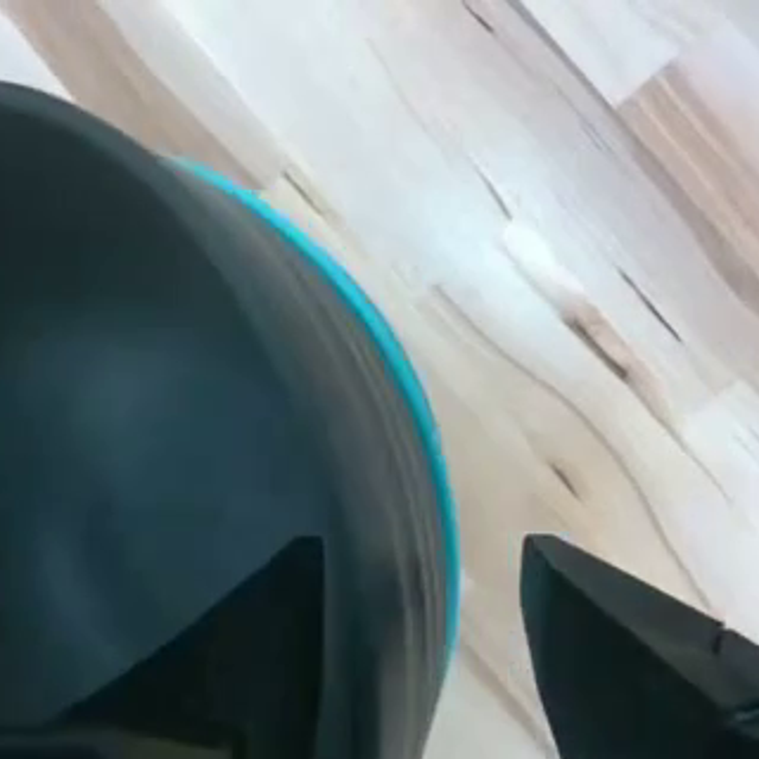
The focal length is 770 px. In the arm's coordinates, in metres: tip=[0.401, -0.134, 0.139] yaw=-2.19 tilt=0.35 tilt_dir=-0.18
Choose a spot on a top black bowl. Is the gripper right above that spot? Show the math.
Top black bowl: at (41, 406)
Spot straight below the gripper: (449, 468)
Gap right in the picture ≈ -0.084 m
Gap up in the picture ≈ 0.021 m
Picture right, in the arm's axes = (cos(yaw), sin(yaw)) = (cos(-2.19), sin(-2.19)) = (-0.580, -0.814)
Picture up, in the arm's axes = (-sin(yaw), cos(yaw)) = (0.814, -0.580)
Move = gap right × picture right + gap up × picture up = -0.084 × (-0.580, -0.814) + 0.021 × (0.814, -0.580) = (0.066, 0.056) m
New position = tip + move = (0.401, -0.134) + (0.066, 0.056) = (0.467, -0.078) m
Length of the move = √(0.066² + 0.056²) = 0.087 m
Lined up (within 0.02 m)? 0.087 ≥ 0.02, so no
